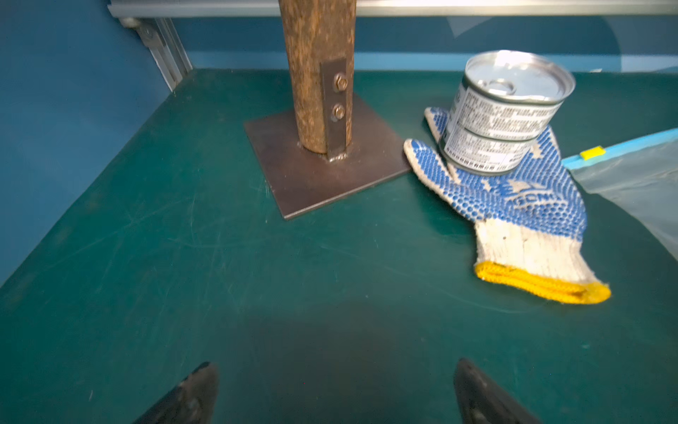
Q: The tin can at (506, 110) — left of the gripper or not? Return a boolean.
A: False
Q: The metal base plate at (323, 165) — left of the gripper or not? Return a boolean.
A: True
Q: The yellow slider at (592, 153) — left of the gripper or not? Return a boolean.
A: False
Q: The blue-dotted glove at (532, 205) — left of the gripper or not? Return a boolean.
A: False
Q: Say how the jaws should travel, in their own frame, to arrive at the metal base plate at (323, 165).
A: Left 1.0 cm / up 3.8 cm / forward 15.9 cm
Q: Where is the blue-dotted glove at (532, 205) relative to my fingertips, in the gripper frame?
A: Right 15.1 cm / up 2.2 cm / forward 10.6 cm
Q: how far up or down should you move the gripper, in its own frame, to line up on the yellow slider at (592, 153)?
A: Up 5.1 cm
